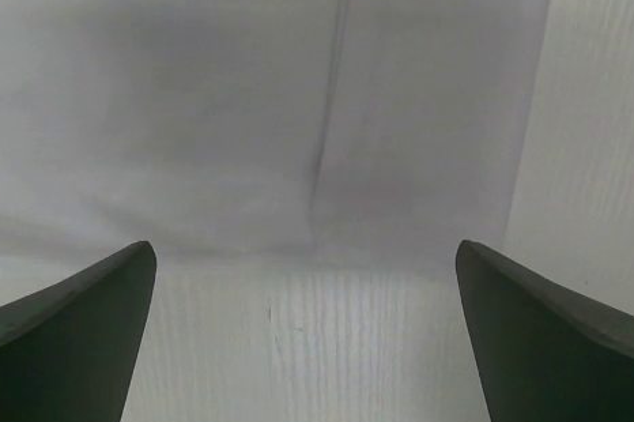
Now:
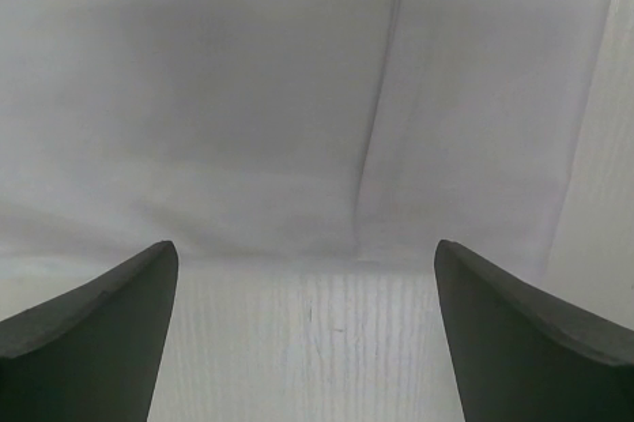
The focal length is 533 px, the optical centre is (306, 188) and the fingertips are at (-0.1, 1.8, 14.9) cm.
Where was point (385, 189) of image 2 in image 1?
[340, 190]
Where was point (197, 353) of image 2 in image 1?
[159, 353]
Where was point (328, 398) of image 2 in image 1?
[291, 398]
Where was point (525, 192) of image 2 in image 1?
[477, 193]
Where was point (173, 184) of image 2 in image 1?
[128, 186]
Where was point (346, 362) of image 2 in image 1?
[307, 362]
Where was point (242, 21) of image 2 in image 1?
[196, 27]
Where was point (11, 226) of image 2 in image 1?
out of view
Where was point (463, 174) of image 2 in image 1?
[416, 176]
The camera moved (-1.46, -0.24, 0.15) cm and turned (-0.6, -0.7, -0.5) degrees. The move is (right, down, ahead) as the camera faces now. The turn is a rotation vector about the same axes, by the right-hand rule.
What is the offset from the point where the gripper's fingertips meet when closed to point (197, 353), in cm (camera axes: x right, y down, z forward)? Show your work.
Match in image 1: (159, 353)
Lens distortion: small
Without the rotation = (159, 353) rotated by (0.6, 0.7, 0.5) degrees = (165, 345)
Shift in x = 165 - 197 = -32 px
Pixels from centre = 165 - 306 = -141 px
Depth = (focal length * move right - pixels from centre * move ahead) / shift = (533 * (-1.46) - (-141) * 0.15) / (-32) = (-778.18 - (-21.15)) / (-32) = -757.03 / (-32) = 23.7 cm
Right of the camera = (x - centre x) * depth / focal length = (197 - 306) * 23.7 / 533 = -4.8 cm
Down from the camera = (y - centre y) * depth / focal length = (353 - 188) * 23.7 / 533 = 7.3 cm
Offset = (right, down, depth) - fingertips = (-4.8, 7.3, 23.7) - (-0.1, 1.8, 14.9) = (-4.7, 5.5, 8.8) cm
Would the fingertips close on that exact spot? no
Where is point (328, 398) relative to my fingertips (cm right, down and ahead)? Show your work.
Match in image 1: (291, 398)
Lens distortion: small
Without the rotation = (291, 398) rotated by (0.6, 0.7, 0.5) degrees = (296, 391)
Shift in x = 296 - 328 = -32 px
Pixels from centre = 296 - 306 = -10 px
Depth = (focal length * move right - pixels from centre * move ahead) / shift = (533 * (-1.46) - (-10) * 0.15) / (-32) = (-778.18 - (-1.5)) / (-32) = -776.68 / (-32) = 24.3 cm
Right of the camera = (x - centre x) * depth / focal length = (328 - 306) * 24.3 / 533 = 1.0 cm
Down from the camera = (y - centre y) * depth / focal length = (398 - 188) * 24.3 / 533 = 9.6 cm
Offset = (right, down, depth) - fingertips = (1.0, 9.6, 24.3) - (-0.1, 1.8, 14.9) = (1.1, 7.8, 9.4) cm
Would the fingertips close on that exact spot? no
